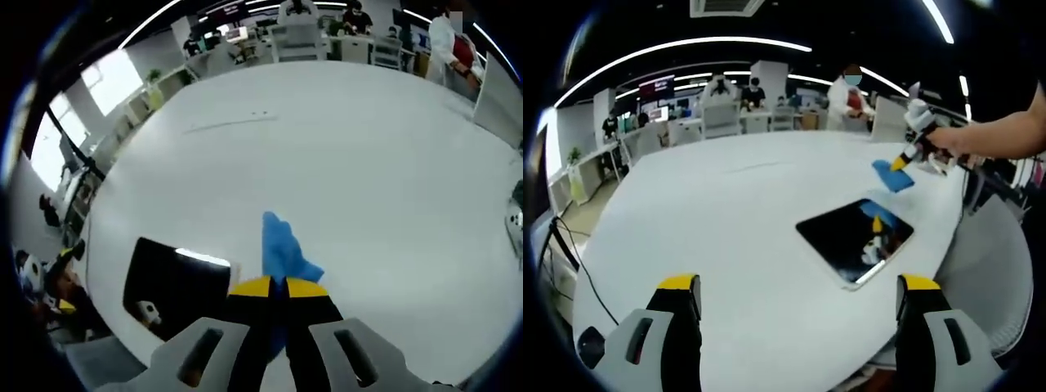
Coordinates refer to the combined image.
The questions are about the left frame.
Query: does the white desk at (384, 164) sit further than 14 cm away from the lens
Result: Yes.
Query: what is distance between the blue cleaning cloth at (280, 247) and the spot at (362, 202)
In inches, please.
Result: 6.7
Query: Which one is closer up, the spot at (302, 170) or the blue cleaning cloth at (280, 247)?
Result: blue cleaning cloth at (280, 247)
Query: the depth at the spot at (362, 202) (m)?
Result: 0.224
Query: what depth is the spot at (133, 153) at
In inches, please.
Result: 20.0
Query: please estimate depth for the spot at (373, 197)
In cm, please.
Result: 22.3
